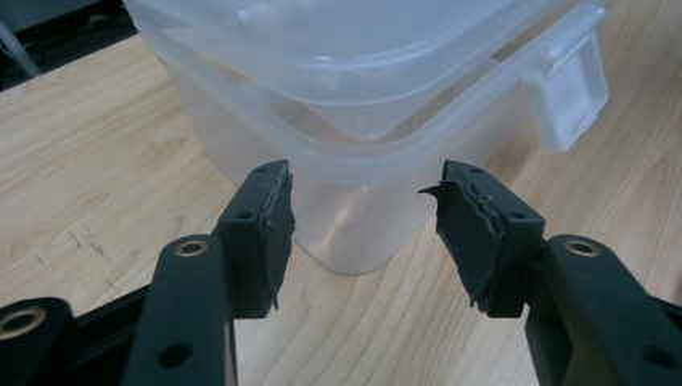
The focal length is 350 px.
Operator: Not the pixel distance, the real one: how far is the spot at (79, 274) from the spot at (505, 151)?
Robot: ~11.6 inches
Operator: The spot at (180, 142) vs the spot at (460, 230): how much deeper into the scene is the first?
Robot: ~7.0 inches
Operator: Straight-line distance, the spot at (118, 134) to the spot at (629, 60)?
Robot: ~18.6 inches
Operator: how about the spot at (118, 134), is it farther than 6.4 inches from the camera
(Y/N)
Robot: Y
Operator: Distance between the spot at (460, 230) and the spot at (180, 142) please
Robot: ~9.6 inches
